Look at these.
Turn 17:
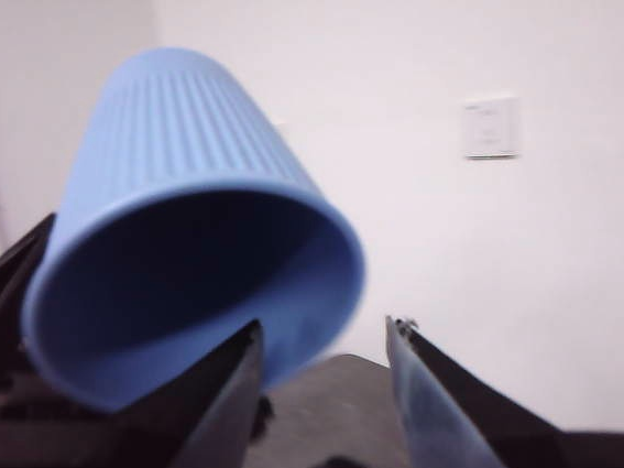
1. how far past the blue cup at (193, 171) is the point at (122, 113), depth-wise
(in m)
Approximately 0.037 metres.
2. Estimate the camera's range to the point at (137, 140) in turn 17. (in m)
Approximately 0.119 metres.
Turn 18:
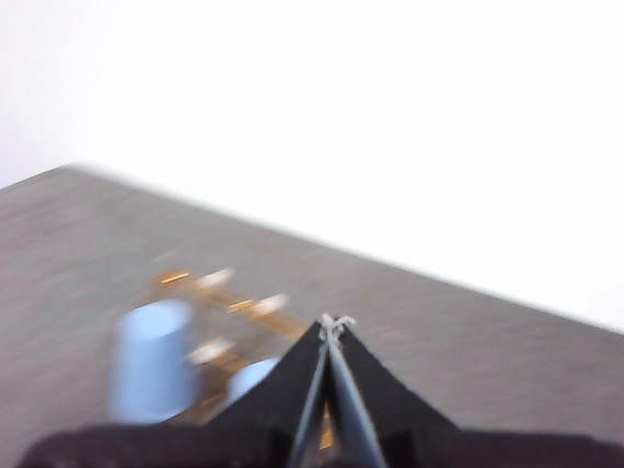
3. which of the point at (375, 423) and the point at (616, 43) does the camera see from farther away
The point at (616, 43).
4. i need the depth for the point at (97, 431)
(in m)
Approximately 0.057 metres.
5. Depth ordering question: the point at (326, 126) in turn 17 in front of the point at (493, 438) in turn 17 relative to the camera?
No.
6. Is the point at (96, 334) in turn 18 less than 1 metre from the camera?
Yes.
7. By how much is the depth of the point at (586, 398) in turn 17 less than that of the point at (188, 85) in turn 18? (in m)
0.150 metres.
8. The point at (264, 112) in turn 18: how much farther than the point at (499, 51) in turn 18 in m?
Approximately 0.186 metres.
